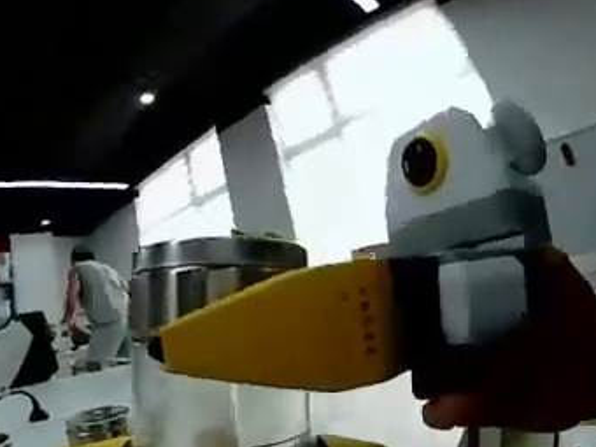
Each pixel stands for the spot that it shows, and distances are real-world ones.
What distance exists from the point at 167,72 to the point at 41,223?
3.428 meters

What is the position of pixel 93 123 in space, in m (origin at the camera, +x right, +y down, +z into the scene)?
(-1.956, -1.066, 3.170)

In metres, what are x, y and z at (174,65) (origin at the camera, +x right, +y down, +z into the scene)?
(-0.977, -1.377, 2.818)

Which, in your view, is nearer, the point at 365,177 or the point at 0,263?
the point at 365,177

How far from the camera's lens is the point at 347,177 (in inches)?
107.30

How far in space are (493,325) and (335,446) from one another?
5.7 cm

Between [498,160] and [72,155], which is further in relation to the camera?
[72,155]

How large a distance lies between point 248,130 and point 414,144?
324.6cm

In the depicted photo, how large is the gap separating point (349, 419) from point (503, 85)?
93.52 inches

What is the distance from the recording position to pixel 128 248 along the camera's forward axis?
4.451 metres

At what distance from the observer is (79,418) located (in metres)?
0.167

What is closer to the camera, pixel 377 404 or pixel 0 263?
pixel 377 404

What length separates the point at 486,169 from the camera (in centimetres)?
14.2

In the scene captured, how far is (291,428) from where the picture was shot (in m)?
0.083

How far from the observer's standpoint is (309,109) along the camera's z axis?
2.949m

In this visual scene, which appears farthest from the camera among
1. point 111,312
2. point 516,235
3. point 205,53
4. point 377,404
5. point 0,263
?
point 0,263

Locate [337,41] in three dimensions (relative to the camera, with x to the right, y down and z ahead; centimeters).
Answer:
(36.7, -145.8, 269.6)

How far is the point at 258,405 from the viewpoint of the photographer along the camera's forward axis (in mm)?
80

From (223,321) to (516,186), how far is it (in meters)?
0.137

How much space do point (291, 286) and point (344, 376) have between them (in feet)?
0.074

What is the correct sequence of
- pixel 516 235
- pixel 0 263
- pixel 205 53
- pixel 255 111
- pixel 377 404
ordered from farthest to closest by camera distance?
1. pixel 0 263
2. pixel 255 111
3. pixel 205 53
4. pixel 377 404
5. pixel 516 235

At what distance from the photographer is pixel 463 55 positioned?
216.4 centimetres

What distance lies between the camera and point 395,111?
8.215 feet
